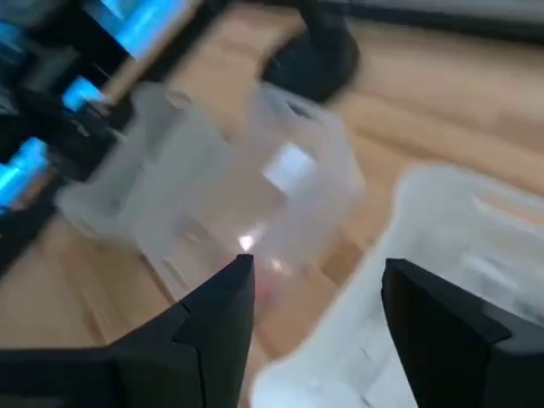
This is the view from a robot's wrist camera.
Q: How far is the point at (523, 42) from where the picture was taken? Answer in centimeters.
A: 32.5
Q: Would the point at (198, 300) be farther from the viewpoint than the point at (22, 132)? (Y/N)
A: N
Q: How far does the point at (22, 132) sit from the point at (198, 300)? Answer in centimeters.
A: 58.7
